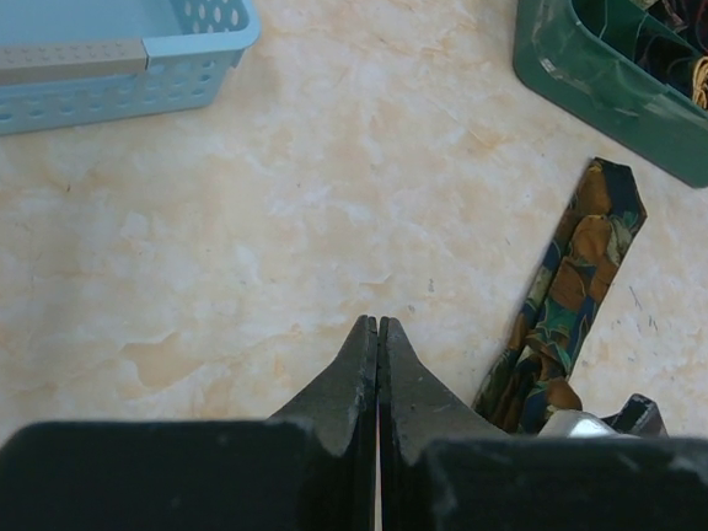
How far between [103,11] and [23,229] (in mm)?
154

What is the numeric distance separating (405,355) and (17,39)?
0.33 metres

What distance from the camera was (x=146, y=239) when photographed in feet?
1.02

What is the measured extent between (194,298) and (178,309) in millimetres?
11

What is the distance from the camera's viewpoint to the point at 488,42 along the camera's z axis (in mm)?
503

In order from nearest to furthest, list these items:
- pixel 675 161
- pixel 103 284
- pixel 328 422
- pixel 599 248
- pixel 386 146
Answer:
pixel 328 422 → pixel 103 284 → pixel 386 146 → pixel 599 248 → pixel 675 161

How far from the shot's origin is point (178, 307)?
30.7 cm

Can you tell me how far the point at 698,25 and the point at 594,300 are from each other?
0.35 meters

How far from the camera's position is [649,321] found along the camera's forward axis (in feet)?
1.57

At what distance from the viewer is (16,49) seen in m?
0.23

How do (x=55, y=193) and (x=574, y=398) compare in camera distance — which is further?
(x=574, y=398)

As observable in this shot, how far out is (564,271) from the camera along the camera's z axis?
43.6 cm

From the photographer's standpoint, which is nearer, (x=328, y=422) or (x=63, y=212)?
(x=328, y=422)

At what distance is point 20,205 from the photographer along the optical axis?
28.9 cm

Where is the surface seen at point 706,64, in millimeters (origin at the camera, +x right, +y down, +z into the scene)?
(356, -203, 513)

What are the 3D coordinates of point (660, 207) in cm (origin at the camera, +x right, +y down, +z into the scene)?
(32.4, -6.2, 54.3)

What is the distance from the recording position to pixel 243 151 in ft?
1.17

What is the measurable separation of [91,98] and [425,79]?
0.27m

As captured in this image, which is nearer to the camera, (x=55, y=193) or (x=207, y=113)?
(x=55, y=193)

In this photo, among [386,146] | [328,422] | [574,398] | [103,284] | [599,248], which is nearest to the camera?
[328,422]

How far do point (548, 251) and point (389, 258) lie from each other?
15.6 cm

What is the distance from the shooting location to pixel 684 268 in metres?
0.53

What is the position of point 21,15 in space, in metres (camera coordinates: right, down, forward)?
(-0.196, -0.148, 0.319)
